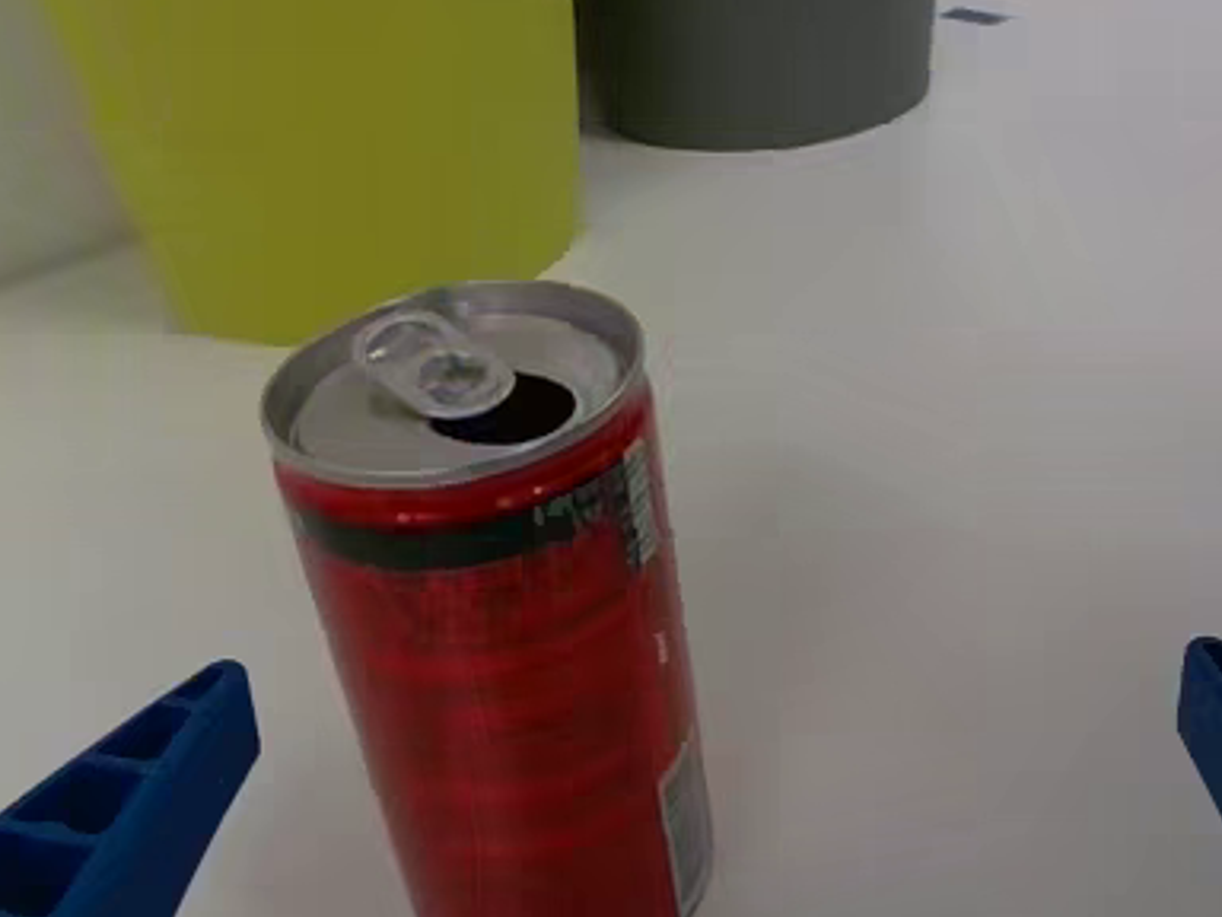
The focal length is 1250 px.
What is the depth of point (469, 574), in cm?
15.6
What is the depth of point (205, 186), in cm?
38.6
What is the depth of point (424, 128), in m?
0.39
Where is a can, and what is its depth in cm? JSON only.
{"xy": [507, 635], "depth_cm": 16.1}
